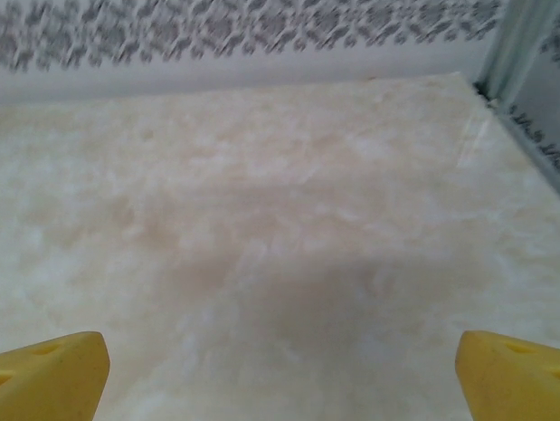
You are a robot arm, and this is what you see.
Give the depth of the patterned wall seen at x=263, y=31 relative to the camera. Measure in metres.
That's 0.398 m.
Give the depth of the spot at x=507, y=143 relative to the camera. Measure in metres.
That's 0.349 m.
Give the depth of the spot at x=56, y=243 relative to the camera. Measure in metres.
That's 0.286 m.
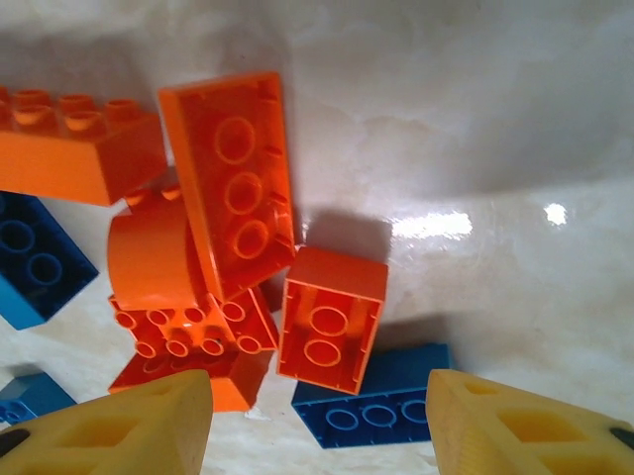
Give the depth of the spot at x=258, y=328 relative to the camera. Measure in metres.
That's 0.144 m.
Give the depth of the spot at x=188, y=47 relative to the camera. Measure in metres.
That's 0.114 m.
Give the depth of the small orange brick seen at x=329, y=319 relative to the camera. Measure in metres.
That's 0.131 m.
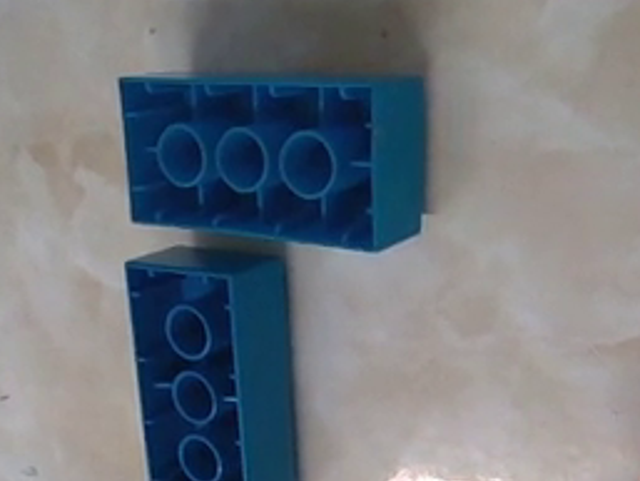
Give the depth of the spot at x=68, y=8 relative to the camera. Measure in metres.
That's 0.253 m.
Give the depth of the spot at x=130, y=58 relative to the camera. Measure in metres.
That's 0.245 m.
Give the depth of the spot at x=56, y=41 relative to the camera. Measure in metres.
That's 0.257 m.
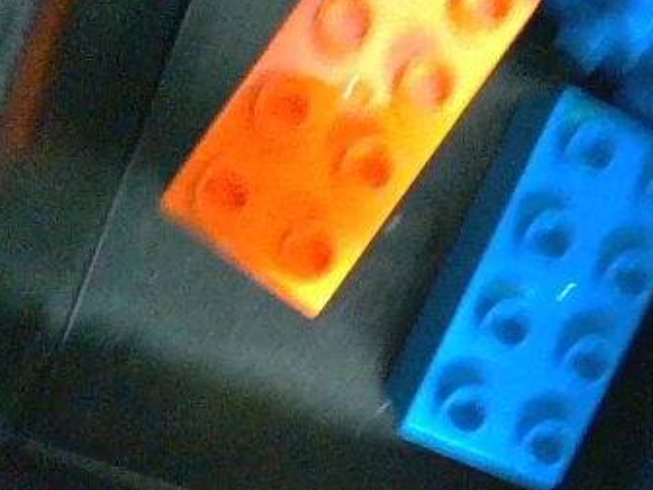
Give the depth of the orange brick seen at x=352, y=90 relative to the camera. Measure in metres.
That's 0.123 m.
Give the depth of the spot at x=599, y=387 relative to the camera. Measure in metres.
That's 0.135 m.
Give the depth of the spot at x=467, y=378 relative to the camera. Measure in metres.
That's 0.133 m.
